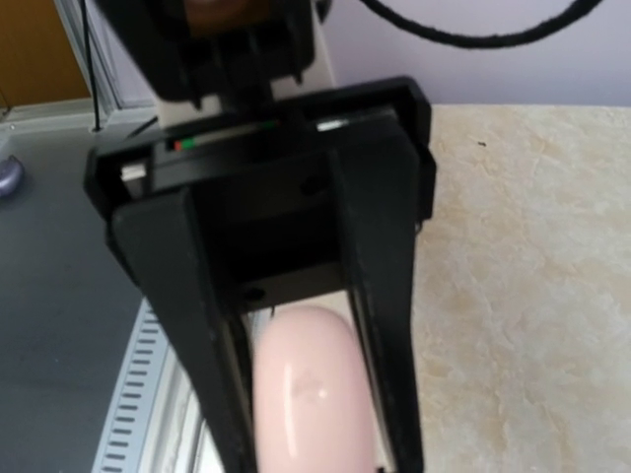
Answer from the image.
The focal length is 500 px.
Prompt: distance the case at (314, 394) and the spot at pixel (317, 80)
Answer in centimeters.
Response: 9.3 cm

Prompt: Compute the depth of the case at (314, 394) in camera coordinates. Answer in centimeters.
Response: 8.4 cm

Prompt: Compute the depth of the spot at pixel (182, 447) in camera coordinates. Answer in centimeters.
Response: 37.0 cm

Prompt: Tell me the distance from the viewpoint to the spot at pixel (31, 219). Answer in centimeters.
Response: 57.2 cm

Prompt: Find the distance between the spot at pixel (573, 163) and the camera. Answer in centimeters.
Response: 54.8 cm

